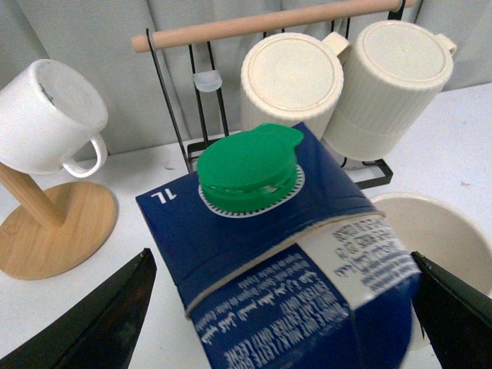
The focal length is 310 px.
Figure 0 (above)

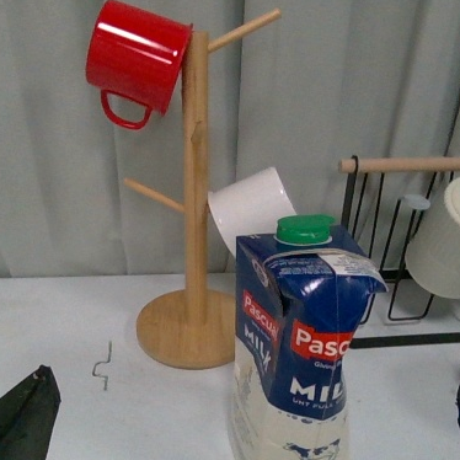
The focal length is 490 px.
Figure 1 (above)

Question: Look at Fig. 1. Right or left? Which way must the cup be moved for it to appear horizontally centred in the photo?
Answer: Right

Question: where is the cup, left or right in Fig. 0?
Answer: Left

